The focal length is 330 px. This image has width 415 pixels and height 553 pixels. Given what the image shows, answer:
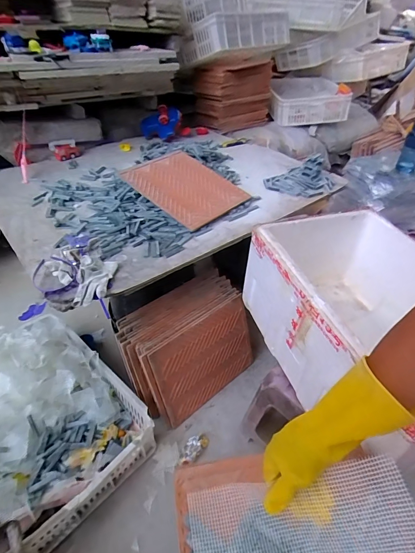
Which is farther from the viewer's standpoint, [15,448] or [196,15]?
[196,15]

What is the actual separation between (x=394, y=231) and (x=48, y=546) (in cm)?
108.8

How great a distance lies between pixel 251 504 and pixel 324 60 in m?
2.28

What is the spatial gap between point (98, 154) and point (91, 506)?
120.7cm

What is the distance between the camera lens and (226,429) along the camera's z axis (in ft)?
3.22

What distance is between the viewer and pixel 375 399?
1.171 feet

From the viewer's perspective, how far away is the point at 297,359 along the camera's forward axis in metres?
0.70

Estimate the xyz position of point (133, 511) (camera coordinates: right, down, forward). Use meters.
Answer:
(-0.184, 0.585, 0.820)

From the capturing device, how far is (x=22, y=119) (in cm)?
118.0

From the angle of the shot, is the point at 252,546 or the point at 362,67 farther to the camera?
the point at 362,67

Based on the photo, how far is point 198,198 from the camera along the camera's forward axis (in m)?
1.02

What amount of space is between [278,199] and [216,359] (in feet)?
1.86

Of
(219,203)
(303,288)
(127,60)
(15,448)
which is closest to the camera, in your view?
(303,288)

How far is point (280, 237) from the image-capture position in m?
0.83

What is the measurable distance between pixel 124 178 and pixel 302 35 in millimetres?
1568

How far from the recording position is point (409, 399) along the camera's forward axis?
35.3cm

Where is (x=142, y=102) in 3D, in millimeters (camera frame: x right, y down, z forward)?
(-333, -900, 1697)

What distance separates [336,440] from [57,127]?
1.36 m

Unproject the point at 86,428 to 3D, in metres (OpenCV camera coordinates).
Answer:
(-0.318, 0.400, 0.865)

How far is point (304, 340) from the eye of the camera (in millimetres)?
651

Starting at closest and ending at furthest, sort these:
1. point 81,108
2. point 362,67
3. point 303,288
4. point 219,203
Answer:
point 303,288, point 219,203, point 81,108, point 362,67

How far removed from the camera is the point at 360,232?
2.941 ft

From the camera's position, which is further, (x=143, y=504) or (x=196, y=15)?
(x=196, y=15)
